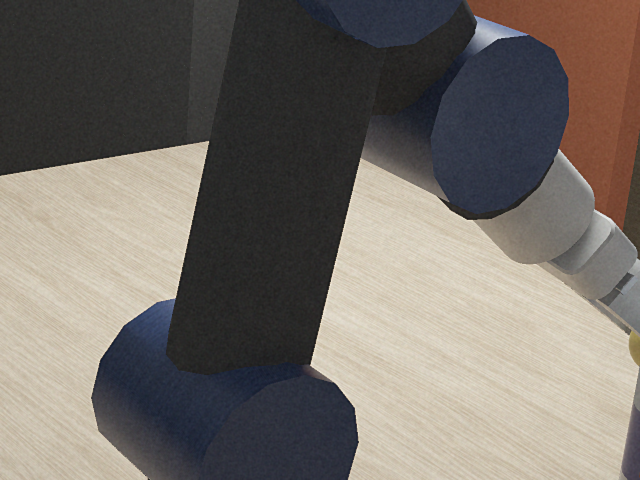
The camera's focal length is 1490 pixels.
(1) How far away from the viewer does point (164, 123) sit?
Solution: 2119 mm.
(2) So how far away from us is point (603, 67) in this picture?
Solution: 2509 mm.
(3) Checking: how far is point (336, 153) from my camera right now?
Solution: 755 mm.
(4) Give the depth of point (592, 407) relative to the camera.
Solution: 1190 mm.
(5) Point (432, 98) is how far from the camera?
Solution: 801 mm.
(6) Judge whether point (239, 369) lies more than 1000 mm away from the camera.
Solution: No.
(7) camera to point (204, 281) distance pls
Solution: 773 mm.
